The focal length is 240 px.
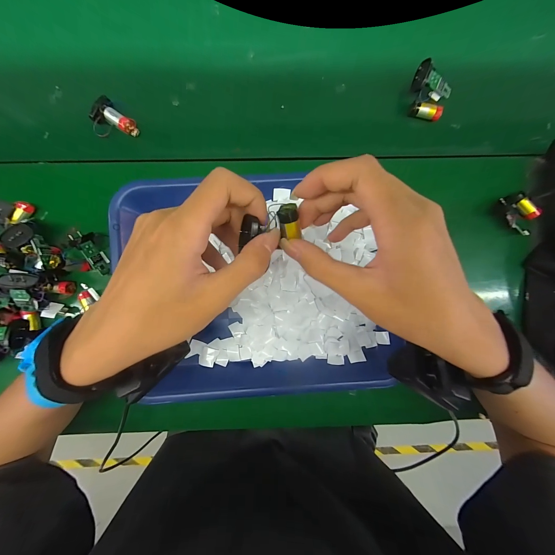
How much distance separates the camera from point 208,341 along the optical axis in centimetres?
29.8

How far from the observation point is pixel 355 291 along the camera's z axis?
152 millimetres

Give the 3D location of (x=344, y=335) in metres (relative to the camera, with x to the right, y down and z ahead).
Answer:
(0.084, 0.072, 0.300)

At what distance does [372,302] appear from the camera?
0.15 meters

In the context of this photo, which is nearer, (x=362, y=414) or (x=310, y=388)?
(x=310, y=388)

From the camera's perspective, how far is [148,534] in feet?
0.64

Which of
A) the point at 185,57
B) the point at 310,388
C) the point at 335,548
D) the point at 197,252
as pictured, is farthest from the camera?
the point at 185,57

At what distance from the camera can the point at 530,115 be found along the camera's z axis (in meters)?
0.32

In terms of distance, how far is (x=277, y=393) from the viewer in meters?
0.28

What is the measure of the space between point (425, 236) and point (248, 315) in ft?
0.72

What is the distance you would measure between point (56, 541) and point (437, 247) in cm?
34.8

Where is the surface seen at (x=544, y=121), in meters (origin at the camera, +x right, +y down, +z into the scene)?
(0.359, -0.211, 0.323)

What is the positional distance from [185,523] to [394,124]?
0.49m

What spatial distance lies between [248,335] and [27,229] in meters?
0.28

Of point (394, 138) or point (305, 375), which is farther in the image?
point (394, 138)

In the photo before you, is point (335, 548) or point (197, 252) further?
point (335, 548)

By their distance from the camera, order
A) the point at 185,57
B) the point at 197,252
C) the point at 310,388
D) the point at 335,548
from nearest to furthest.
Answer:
the point at 197,252 → the point at 335,548 → the point at 310,388 → the point at 185,57

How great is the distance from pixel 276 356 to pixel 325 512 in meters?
0.15

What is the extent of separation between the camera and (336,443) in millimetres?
310

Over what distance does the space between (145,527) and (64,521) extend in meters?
0.07

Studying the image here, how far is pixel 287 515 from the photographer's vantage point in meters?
0.22

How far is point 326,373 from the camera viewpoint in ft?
0.95

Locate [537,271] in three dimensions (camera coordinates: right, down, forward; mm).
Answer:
(337, -8, 311)
